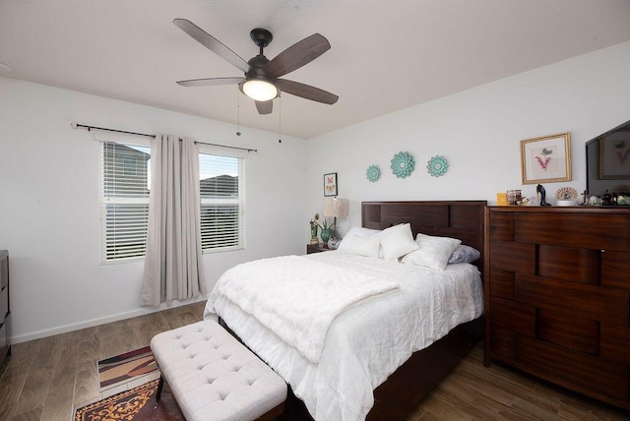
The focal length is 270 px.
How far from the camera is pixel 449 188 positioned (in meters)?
3.10

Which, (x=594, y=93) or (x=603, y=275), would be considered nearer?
(x=603, y=275)

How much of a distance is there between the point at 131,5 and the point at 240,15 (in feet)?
2.17

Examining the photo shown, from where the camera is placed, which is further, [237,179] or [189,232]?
[237,179]

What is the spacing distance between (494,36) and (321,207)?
10.8 feet

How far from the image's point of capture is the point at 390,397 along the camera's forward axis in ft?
5.16

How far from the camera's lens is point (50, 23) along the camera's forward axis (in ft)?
5.98

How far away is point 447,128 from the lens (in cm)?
310

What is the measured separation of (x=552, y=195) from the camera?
2.39 meters

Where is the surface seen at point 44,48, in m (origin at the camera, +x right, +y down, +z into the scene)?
(-2.15, -1.29, 2.12)

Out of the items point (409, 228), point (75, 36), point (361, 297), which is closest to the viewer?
point (361, 297)

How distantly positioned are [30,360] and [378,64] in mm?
4052

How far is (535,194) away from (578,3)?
4.80 ft

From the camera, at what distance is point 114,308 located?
3.19 m

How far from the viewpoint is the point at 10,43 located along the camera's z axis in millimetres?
2055

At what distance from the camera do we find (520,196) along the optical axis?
7.71 feet

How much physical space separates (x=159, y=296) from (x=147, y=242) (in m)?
0.71

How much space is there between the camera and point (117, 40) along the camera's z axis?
202cm

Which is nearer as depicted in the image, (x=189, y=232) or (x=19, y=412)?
(x=19, y=412)

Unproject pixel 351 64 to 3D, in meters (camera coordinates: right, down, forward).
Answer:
(0.33, -1.29, 2.36)

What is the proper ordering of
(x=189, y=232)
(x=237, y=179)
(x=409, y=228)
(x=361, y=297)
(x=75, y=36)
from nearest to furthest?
1. (x=361, y=297)
2. (x=75, y=36)
3. (x=409, y=228)
4. (x=189, y=232)
5. (x=237, y=179)

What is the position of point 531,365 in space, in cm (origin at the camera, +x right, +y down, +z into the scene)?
(164, 118, 203)

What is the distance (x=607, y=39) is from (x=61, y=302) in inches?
218
